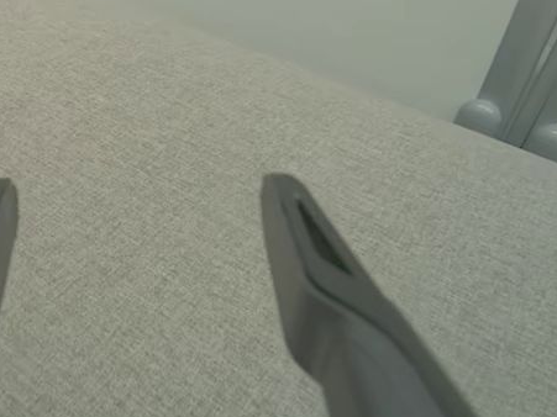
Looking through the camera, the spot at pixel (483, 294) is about 11 inches away.
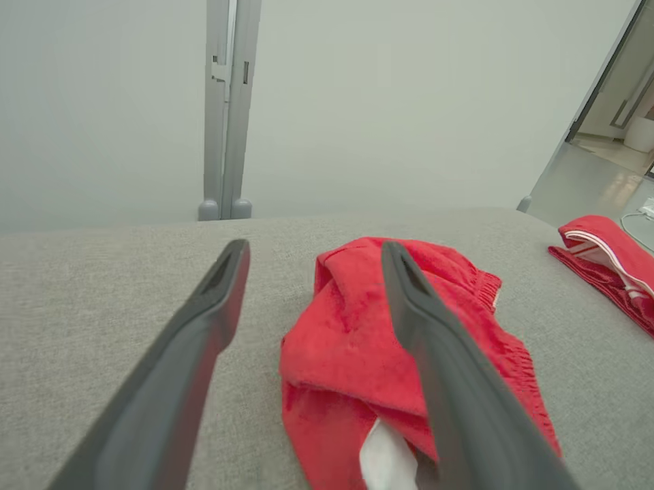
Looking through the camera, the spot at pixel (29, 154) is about 18 inches away.
